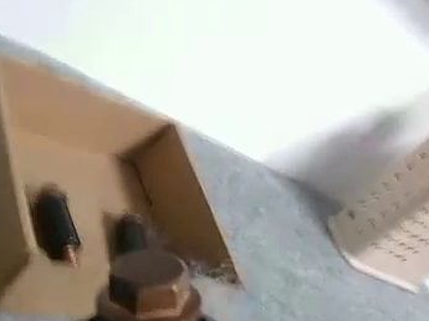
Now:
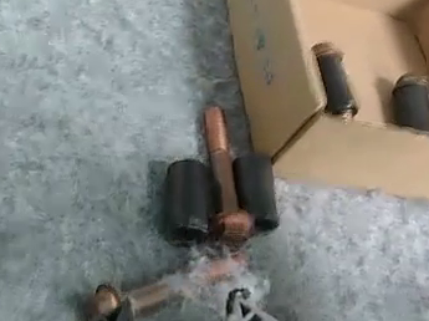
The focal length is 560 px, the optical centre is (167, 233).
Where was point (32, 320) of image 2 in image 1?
out of view
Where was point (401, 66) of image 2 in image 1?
[125, 202]
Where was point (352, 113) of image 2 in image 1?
[74, 248]
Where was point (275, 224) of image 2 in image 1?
out of view
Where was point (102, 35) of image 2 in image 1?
out of view
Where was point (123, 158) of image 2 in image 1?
out of view
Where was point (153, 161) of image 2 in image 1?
out of view
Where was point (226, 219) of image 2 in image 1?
out of view
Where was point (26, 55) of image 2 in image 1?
out of view
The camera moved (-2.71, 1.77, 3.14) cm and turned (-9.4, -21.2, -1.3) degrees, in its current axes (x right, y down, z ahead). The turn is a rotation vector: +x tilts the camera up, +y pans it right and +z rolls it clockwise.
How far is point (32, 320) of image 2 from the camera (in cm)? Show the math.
In image 1: out of view, so can't triangulate
Estimated depth ≈ 19.7 cm
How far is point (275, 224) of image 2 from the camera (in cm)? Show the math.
In image 1: out of view, so can't triangulate
Estimated depth ≈ 24.4 cm
